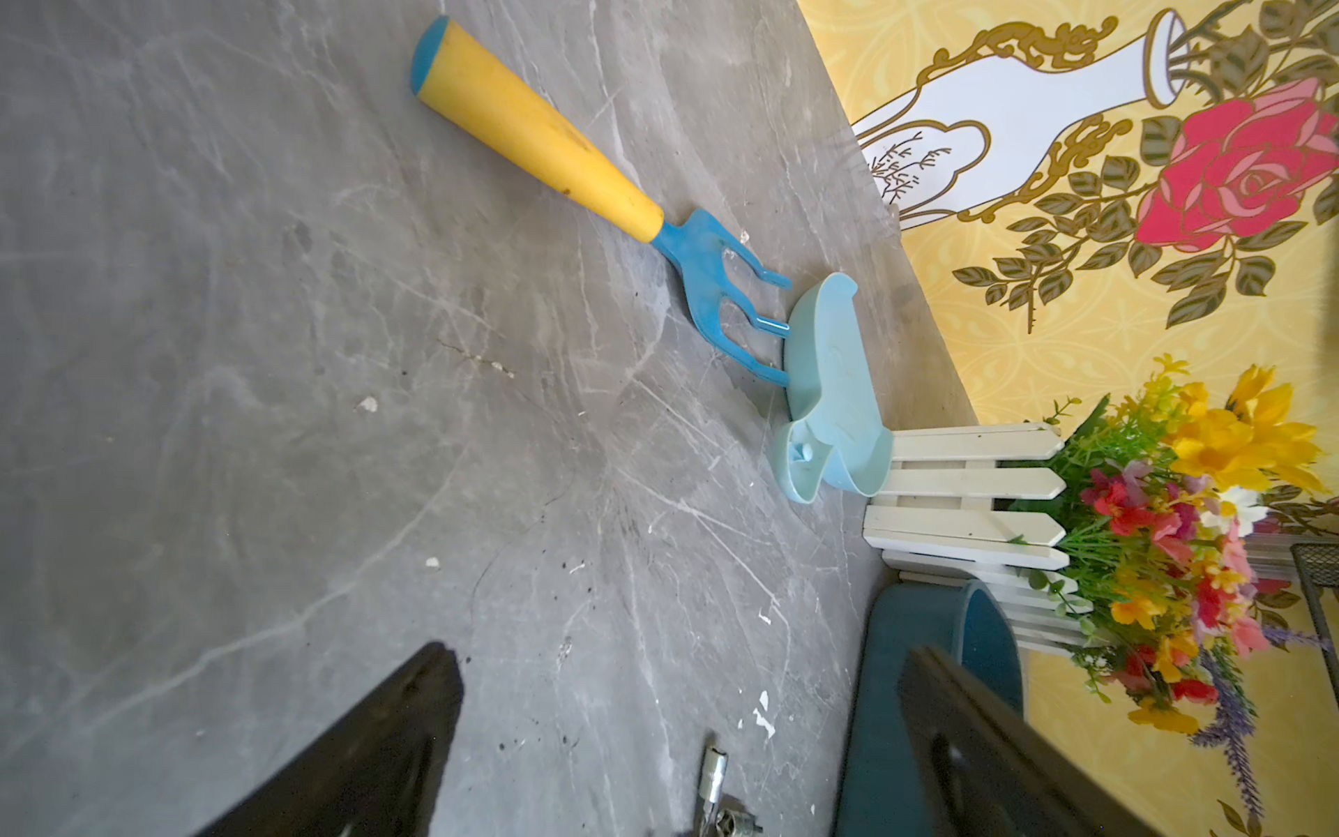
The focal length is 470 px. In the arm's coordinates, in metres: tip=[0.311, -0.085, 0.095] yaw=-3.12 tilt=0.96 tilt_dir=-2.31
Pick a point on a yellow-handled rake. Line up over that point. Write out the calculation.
Yellow-handled rake: pixel (542, 139)
Going straight down, the gripper lands at: (488, 598)
Offset right in the picture ~ 0.001 m
Offset up in the picture ~ 0.152 m
Picture right, in the arm's axes = (cos(yaw), sin(yaw)) = (cos(-3.12), sin(-3.12)) = (-1.000, -0.022)
Picture up, in the arm's axes = (-sin(yaw), cos(yaw)) = (0.022, -1.000)
Move = offset right * picture right + offset up * picture up = 0.001 * (-1.000, -0.022) + 0.152 * (0.022, -1.000) = (0.002, -0.152) m
Target = tip + move = (0.311, -0.085) + (0.002, -0.152) = (0.313, -0.237) m
Distance to move = sqrt(0.002**2 + (-0.152)**2) = 0.152 m
Lined up to begin with (within 0.02 m)? 0.152 >= 0.02, so no
